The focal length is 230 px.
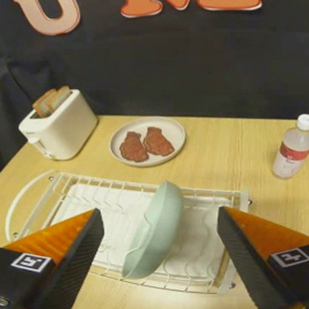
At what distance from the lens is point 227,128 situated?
1.860 feet

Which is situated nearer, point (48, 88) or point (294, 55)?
point (294, 55)

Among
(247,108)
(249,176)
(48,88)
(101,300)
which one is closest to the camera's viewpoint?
(101,300)

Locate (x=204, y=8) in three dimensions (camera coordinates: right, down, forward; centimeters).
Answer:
(11.3, -36.1, 41.1)

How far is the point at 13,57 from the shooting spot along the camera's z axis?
71.6cm

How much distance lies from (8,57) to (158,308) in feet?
3.370

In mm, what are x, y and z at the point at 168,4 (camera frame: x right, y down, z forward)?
(34, -385, 427)

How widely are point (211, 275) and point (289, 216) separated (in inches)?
7.53

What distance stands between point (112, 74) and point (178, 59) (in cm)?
21.5

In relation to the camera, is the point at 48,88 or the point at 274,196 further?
the point at 48,88

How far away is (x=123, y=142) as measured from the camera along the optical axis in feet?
1.951

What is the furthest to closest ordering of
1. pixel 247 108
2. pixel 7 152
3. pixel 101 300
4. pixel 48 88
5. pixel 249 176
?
1. pixel 7 152
2. pixel 48 88
3. pixel 247 108
4. pixel 249 176
5. pixel 101 300

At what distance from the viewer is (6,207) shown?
1.791 ft

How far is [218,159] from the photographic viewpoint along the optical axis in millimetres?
511

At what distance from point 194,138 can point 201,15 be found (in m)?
0.335

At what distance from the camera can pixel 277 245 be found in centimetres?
9.5

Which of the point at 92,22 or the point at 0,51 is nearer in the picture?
the point at 92,22

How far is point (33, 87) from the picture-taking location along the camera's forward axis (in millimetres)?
815

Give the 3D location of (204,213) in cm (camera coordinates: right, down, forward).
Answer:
(9.3, 12.9, 42.2)

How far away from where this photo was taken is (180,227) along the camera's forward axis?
0.415 metres

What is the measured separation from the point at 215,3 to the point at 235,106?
308mm

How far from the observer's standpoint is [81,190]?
0.525m

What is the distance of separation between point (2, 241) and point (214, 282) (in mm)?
497
